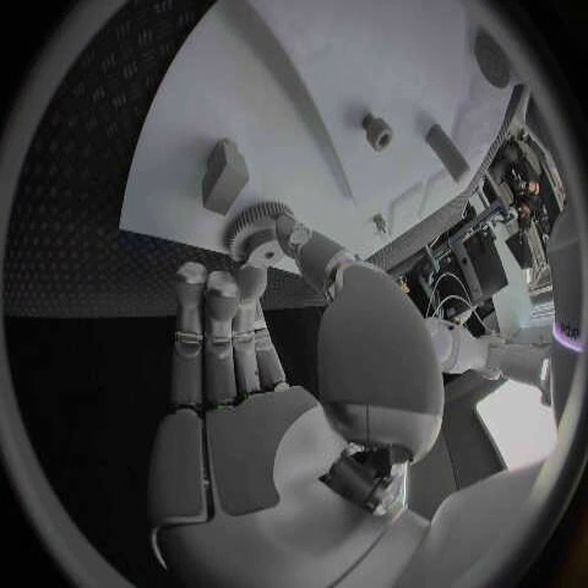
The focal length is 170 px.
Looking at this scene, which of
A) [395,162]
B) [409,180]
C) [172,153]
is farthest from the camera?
[409,180]

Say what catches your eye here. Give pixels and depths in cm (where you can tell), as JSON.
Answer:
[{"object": "board", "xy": [308, 75]}, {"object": "gear", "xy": [254, 229], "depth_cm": 11.5}]

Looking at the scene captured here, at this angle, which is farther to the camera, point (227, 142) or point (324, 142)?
point (324, 142)

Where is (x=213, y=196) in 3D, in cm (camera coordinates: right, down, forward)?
(-3.2, -3.4, 6.2)

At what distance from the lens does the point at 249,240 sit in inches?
4.72

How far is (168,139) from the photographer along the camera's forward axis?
5.0 centimetres

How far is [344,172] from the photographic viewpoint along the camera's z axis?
9.6 centimetres

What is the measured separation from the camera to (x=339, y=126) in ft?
0.216

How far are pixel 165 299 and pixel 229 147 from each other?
0.170m

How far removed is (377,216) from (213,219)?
0.630 ft

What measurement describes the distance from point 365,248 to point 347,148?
23.2cm

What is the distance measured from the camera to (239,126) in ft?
0.202

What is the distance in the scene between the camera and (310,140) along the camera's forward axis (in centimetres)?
8.1

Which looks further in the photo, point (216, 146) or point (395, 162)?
point (395, 162)

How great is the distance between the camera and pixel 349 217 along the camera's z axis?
17.3cm

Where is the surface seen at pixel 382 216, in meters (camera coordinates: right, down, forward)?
(0.129, -0.086, 0.197)

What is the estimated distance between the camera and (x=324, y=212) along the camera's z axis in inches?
5.89
